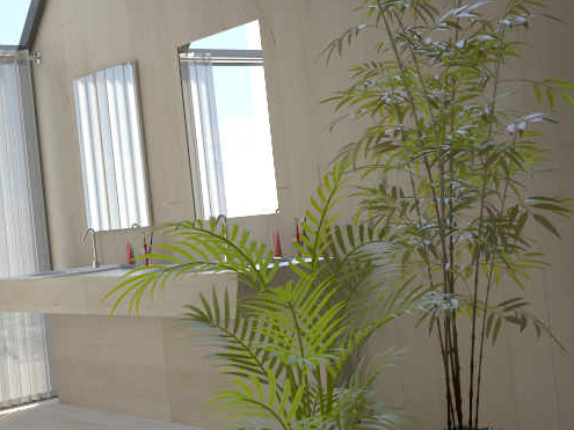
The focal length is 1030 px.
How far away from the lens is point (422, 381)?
3.97m

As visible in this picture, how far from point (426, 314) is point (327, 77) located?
1.56 metres

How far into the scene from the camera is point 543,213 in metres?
3.46

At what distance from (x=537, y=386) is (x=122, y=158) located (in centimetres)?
275

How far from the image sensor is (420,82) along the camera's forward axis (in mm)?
3221

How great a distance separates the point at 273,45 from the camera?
14.7ft

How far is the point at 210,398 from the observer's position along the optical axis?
4.84 m

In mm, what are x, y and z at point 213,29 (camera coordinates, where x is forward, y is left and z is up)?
(4796, 344, 872)

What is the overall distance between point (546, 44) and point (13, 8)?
1378 centimetres

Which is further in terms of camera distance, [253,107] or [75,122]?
[75,122]

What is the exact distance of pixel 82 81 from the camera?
5.74 metres

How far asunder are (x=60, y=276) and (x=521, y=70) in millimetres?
2689

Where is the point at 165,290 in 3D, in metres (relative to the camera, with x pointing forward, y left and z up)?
(4.33, 0.51, -0.32)

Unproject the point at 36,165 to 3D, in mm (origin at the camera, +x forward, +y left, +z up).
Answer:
(6114, 1495, 299)

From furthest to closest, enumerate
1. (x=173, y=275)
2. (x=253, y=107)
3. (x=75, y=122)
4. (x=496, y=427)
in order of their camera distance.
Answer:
1. (x=75, y=122)
2. (x=253, y=107)
3. (x=173, y=275)
4. (x=496, y=427)

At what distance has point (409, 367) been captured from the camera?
401 cm

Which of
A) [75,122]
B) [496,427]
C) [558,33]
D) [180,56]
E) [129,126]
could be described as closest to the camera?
[558,33]

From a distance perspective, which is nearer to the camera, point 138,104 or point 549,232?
point 549,232

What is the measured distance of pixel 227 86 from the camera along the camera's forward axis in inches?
187

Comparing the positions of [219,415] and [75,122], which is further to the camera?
[75,122]

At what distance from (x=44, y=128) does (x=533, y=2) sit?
13.0ft

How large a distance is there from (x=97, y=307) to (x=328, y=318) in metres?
2.43

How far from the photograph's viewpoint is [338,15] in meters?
4.14
